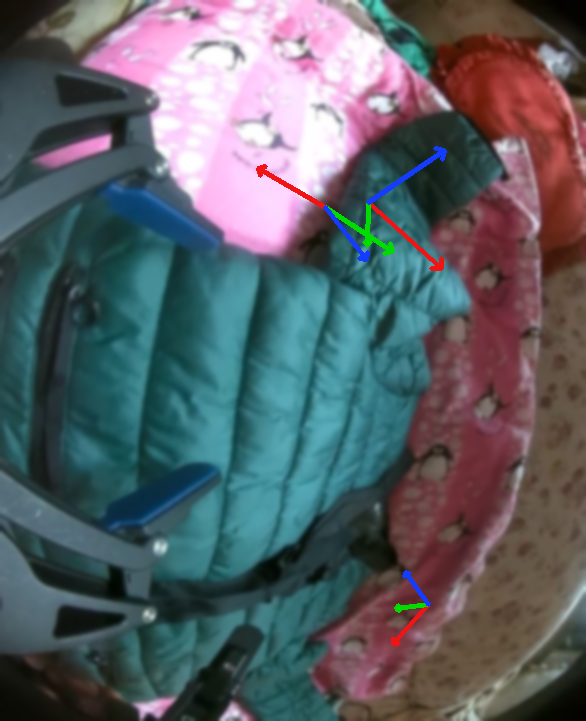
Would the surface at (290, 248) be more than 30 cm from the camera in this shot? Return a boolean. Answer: false
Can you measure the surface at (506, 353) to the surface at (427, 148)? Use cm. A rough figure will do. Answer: 29 cm
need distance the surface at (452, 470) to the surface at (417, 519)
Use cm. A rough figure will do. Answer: 8 cm
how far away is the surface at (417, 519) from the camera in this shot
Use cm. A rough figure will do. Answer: 31 cm
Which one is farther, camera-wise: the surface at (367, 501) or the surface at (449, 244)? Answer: the surface at (449, 244)
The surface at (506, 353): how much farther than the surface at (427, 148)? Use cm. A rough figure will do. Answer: 5 cm
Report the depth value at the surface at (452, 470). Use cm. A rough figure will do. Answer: 31 cm
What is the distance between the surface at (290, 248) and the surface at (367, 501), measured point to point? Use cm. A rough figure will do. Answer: 26 cm
